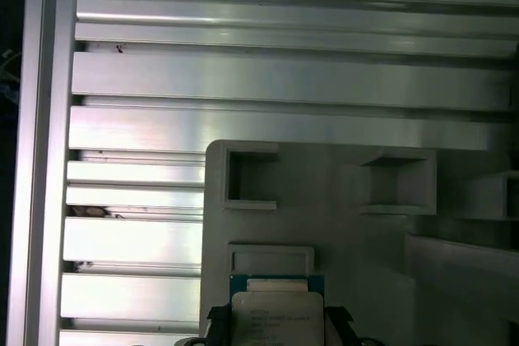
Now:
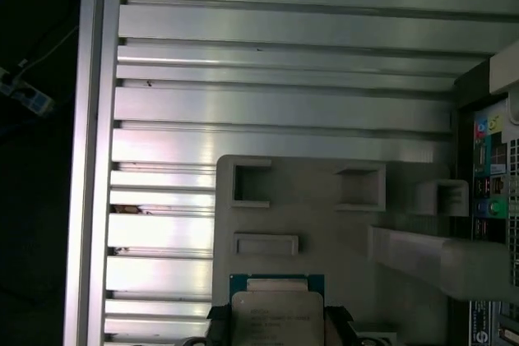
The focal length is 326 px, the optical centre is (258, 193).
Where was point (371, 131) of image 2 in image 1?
[407, 111]
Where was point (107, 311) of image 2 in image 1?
[62, 345]
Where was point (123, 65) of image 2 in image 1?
[85, 23]
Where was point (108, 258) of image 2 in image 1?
[64, 275]
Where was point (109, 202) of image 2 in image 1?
[66, 202]
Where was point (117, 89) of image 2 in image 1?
[76, 54]
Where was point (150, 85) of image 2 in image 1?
[122, 49]
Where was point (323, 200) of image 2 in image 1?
[346, 200]
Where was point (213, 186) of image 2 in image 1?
[202, 182]
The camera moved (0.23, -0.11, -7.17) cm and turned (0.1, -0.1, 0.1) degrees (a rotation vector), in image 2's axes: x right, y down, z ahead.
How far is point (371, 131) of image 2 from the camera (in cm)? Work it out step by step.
In image 1: (407, 111)
Lens distortion: small
With the camera's turn undone = (407, 111) rotated by (-0.1, 0.1, -0.1) degrees = (407, 111)
Disparity in x = 407 − 371 = 36 px
Pixels from centre = 407 − 258 = 149 px
Depth = (focal length × move right − pixels from centre × move ahead) / disparity = (326 × 0.23 − 149 × (-7.17)) / 36 = (74.98 − (-1068.33)) / 36 = 1143.31 / 36 = 31.8 cm
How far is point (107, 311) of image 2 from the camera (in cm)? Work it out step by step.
In image 1: (62, 345)
Lens distortion: small
With the camera's turn undone = (62, 345) rotated by (-0.1, 0.1, -0.1) degrees = (63, 346)
Disparity in x = 63 − 107 = -44 px
Pixels from centre = 63 − 258 = -195 px
Depth = (focal length × move right − pixels from centre × move ahead) / disparity = (326 × 0.23 − (-195) × (-7.17)) / (-44) = (74.98 − 1398.15) / (-44) = -1323.17 / (-44) = 30.1 cm
